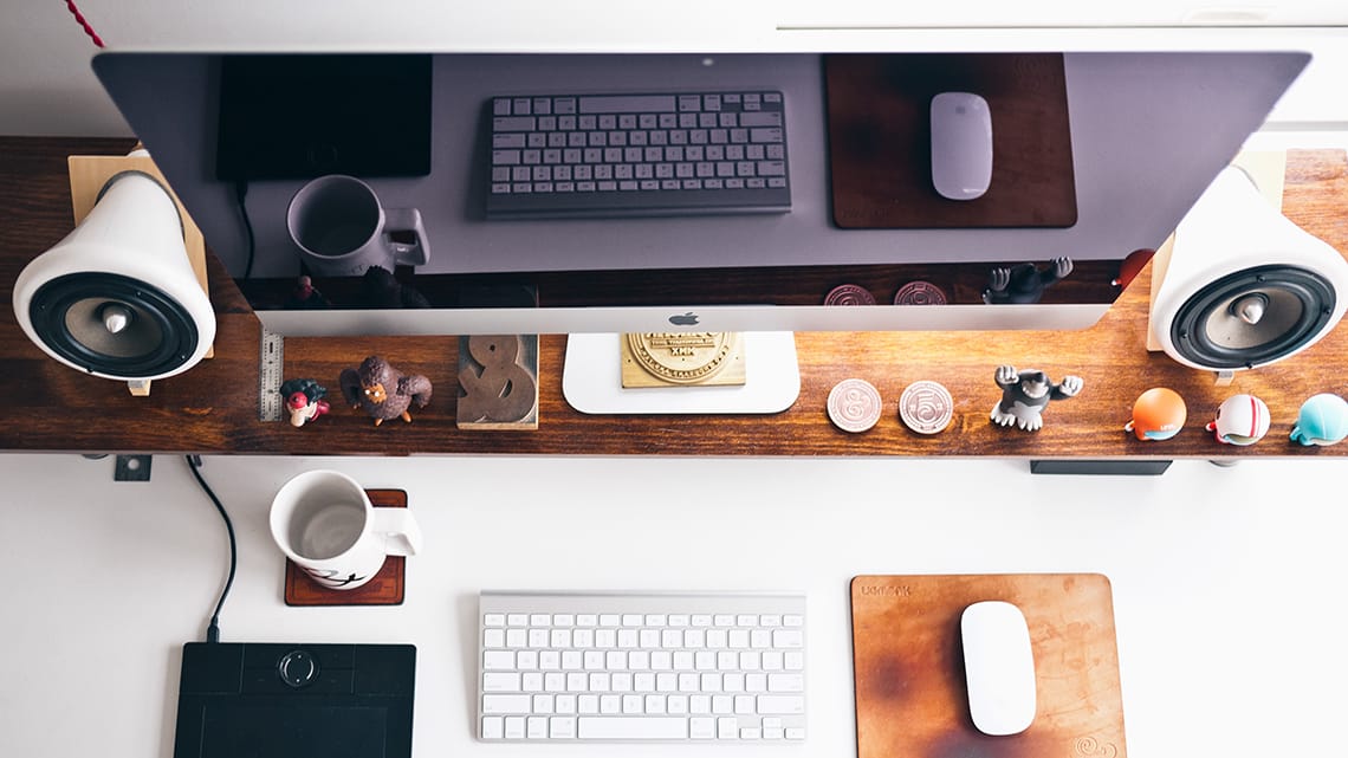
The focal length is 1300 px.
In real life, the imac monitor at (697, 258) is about 691 mm long.
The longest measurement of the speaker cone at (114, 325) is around 123 mm.
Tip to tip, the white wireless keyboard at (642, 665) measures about 266 mm.
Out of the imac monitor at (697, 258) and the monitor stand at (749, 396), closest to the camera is the imac monitor.
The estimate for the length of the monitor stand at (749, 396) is 188 mm.
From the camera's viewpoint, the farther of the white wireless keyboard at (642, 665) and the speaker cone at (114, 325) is the white wireless keyboard.
